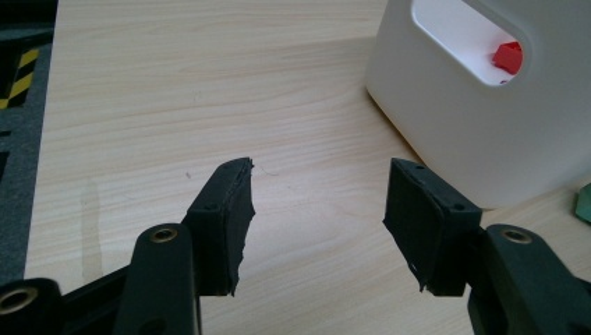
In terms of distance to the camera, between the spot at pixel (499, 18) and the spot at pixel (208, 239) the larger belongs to the spot at pixel (499, 18).
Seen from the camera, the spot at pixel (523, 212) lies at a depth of 0.226 meters.
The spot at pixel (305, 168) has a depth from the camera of 0.225 meters.
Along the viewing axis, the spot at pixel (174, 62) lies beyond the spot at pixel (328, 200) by 0.069 meters.
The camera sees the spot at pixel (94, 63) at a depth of 0.264 meters.
